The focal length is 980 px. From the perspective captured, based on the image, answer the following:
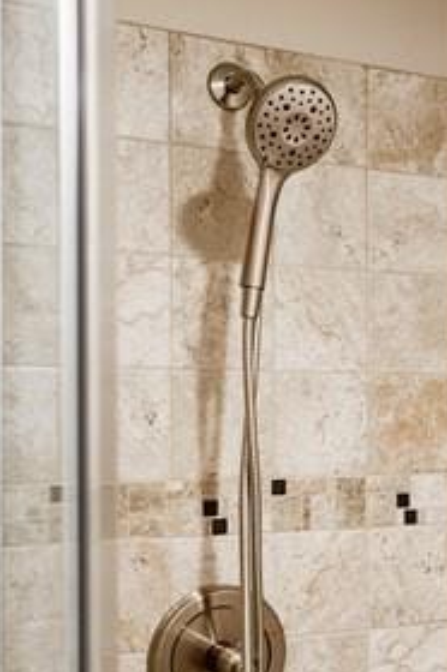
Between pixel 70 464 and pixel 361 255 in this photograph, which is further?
pixel 361 255

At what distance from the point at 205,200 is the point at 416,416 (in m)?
0.50

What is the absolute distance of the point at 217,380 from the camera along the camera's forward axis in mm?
1458

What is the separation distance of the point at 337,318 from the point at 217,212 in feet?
0.84

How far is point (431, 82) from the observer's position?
1661mm

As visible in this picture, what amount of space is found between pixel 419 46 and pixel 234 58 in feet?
1.13

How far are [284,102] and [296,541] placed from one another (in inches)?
25.8

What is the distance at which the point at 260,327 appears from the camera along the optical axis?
147cm

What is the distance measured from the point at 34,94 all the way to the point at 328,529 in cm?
109

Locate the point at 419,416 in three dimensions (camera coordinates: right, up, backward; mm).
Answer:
(327, -134, -1608)

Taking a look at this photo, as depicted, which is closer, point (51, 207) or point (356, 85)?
point (51, 207)

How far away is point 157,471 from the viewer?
141 centimetres

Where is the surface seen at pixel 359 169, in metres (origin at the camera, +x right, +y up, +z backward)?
(0.22, 0.27, -1.59)

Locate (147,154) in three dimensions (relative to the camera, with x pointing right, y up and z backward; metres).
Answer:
(-0.11, 0.26, -1.44)

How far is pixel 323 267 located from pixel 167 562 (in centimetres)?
52

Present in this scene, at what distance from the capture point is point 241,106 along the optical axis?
58.5 inches

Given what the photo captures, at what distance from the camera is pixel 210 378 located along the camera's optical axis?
1.45 m

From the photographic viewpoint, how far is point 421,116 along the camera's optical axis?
1.65m

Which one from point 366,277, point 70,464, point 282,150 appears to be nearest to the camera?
point 70,464

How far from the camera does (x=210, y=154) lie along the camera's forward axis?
4.85ft

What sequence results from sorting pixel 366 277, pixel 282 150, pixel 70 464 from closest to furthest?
pixel 70 464 → pixel 282 150 → pixel 366 277

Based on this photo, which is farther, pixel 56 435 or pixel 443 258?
pixel 443 258

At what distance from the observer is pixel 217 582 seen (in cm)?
143
